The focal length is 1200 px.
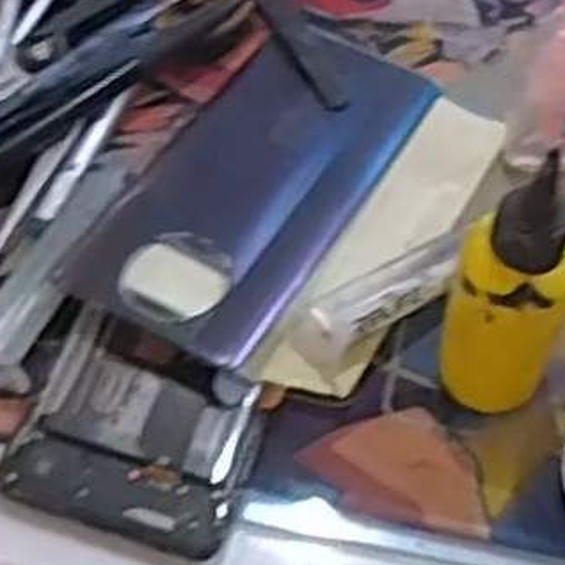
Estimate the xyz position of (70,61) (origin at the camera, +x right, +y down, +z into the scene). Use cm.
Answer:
(-7.8, -8.1, 44.2)

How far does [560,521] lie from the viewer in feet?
1.253

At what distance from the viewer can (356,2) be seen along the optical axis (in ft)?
1.620

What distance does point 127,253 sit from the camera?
41.2cm

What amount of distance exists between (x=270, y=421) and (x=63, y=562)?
0.077 meters

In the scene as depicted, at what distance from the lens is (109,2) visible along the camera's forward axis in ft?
1.530

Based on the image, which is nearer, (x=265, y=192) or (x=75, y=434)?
(x=75, y=434)

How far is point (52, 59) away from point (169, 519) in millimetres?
178

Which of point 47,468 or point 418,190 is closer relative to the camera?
point 47,468

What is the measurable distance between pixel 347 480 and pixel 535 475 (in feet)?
0.199

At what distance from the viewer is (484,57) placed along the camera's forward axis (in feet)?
1.572

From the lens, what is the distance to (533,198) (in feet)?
1.065

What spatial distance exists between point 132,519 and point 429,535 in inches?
3.66

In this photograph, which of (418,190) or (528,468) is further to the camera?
(418,190)

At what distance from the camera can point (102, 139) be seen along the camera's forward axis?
0.451m

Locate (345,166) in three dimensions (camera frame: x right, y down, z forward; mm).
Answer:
(23, -43, 446)

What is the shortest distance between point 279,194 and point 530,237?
0.125 metres

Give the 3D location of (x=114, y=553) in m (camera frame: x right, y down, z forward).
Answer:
(-0.051, 0.083, 0.385)

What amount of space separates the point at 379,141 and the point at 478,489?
138 mm

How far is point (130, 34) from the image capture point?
1.465ft

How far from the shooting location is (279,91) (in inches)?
18.16
